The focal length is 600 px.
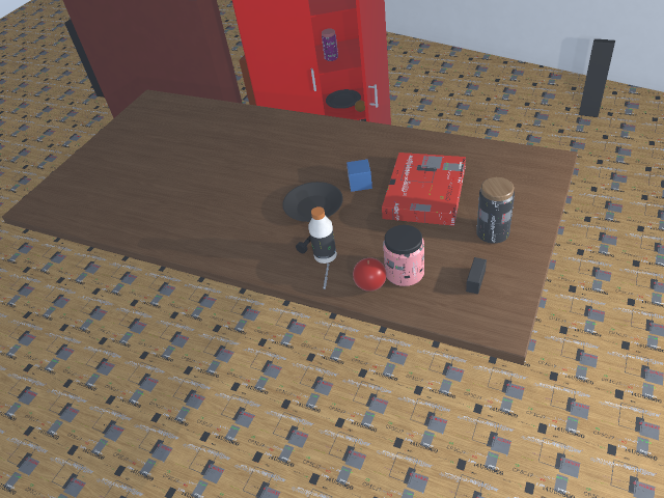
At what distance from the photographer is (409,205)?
1493 mm

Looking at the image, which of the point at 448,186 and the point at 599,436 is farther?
the point at 599,436

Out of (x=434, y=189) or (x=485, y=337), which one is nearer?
(x=485, y=337)

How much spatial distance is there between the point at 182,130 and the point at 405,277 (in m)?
0.989

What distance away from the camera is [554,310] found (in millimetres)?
2363

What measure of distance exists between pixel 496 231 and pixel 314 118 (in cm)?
76.2

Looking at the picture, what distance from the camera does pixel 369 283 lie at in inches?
52.04

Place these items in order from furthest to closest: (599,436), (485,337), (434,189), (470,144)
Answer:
(599,436), (470,144), (434,189), (485,337)

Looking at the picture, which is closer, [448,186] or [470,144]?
[448,186]

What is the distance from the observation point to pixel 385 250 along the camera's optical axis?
1314mm

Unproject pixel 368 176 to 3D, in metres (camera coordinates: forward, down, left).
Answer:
(1.590, -0.191, -0.097)

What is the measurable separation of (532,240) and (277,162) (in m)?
0.753

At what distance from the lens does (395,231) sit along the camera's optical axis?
4.344ft

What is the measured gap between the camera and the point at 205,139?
188.3cm

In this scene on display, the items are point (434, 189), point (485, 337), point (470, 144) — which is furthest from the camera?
point (470, 144)

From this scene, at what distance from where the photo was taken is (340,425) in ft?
6.952

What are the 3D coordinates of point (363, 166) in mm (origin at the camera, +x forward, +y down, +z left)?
(1598, -219, -84)

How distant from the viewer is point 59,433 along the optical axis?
2230 mm

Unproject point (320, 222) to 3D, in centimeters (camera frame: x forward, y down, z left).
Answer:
(136.6, -6.0, 2.7)

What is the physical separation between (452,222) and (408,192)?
14.0cm

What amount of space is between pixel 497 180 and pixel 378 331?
115.4 cm

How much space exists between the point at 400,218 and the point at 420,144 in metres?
0.327

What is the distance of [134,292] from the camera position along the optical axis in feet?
8.859
